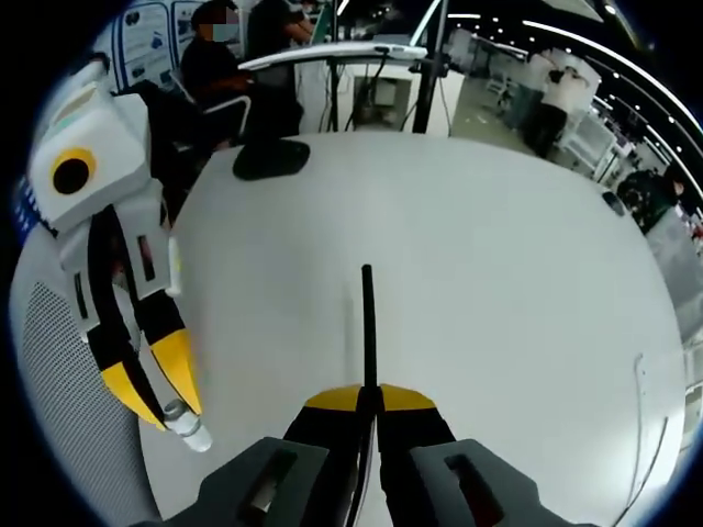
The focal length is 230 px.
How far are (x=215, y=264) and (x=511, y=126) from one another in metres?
4.056

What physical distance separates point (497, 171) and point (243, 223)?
354 millimetres

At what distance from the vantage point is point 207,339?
0.474ft

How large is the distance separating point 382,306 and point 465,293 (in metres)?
0.071

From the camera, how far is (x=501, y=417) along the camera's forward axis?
124mm

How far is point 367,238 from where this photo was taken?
20.2cm

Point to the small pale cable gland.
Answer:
[189,425]

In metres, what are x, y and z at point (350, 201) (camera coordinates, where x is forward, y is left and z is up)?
(0.226, 0.011, 0.072)

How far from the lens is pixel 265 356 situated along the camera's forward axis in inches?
5.66

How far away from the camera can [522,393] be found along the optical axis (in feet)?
0.436

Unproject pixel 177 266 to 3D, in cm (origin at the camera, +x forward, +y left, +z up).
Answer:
(9.6, 10.0, 0.4)

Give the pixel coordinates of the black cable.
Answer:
(367,320)

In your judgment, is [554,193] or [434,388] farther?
[554,193]

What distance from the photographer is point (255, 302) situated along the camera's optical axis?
0.539 ft

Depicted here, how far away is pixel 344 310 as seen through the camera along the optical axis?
16.6 cm

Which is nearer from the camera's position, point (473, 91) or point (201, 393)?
point (201, 393)

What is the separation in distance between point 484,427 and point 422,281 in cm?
12.6

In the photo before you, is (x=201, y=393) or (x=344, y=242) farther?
(x=344, y=242)

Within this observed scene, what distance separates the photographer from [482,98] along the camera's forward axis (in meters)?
3.004
